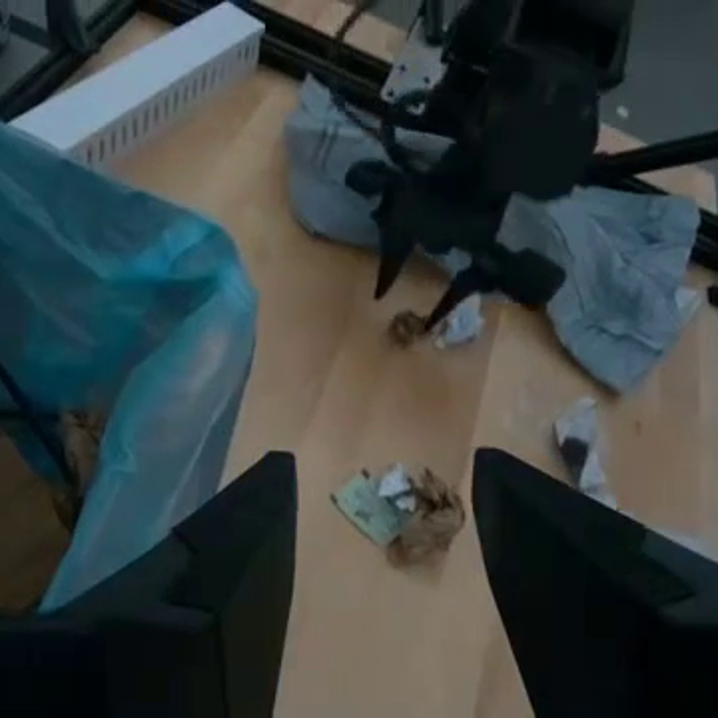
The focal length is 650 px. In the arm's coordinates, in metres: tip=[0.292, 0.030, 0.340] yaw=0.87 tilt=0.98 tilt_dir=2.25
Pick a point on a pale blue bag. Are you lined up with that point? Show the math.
Pale blue bag: at (100, 282)
Spot straight below the gripper: (192, 711)
Gap right in the picture ≈ -0.081 m
Gap up in the picture ≈ 0.152 m
Picture right, in the arm's axes = (cos(yaw), sin(yaw)) = (cos(0.87), sin(0.87)) = (0.645, 0.764)
Picture up, in the arm's axes = (-sin(yaw), cos(yaw)) = (-0.764, 0.645)
Move = gap right × picture right + gap up × picture up = -0.081 × (0.645, 0.764) + 0.152 × (-0.764, 0.645) = (-0.168, 0.036) m
New position = tip + move = (0.292, 0.030) + (-0.168, 0.036) = (0.124, 0.066) m
Distance to move = √((-0.168)² + 0.036²) = 0.172 m
Lined up (within 0.02 m)? 0.172 ≥ 0.02, so no
